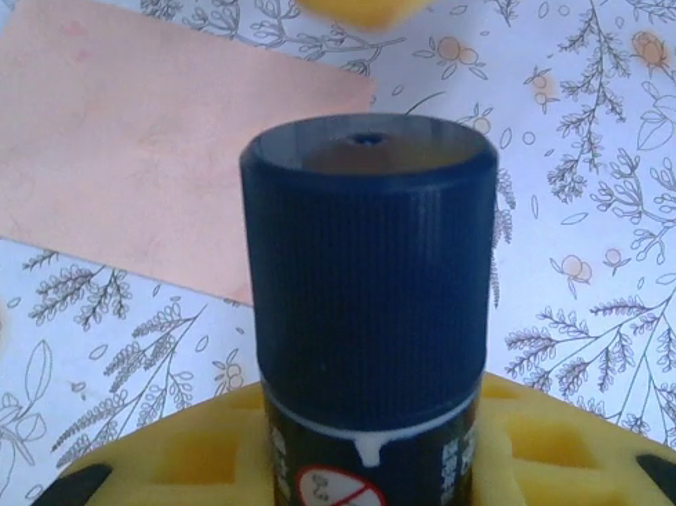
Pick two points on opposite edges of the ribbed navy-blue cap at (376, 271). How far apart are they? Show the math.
Physical span ≈ 2.1 cm
Edges: (251, 271), (489, 271)
Span in the image = 489 - 251 = 238 px
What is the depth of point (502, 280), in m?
0.224
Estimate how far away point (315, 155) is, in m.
0.046
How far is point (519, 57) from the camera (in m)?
0.262
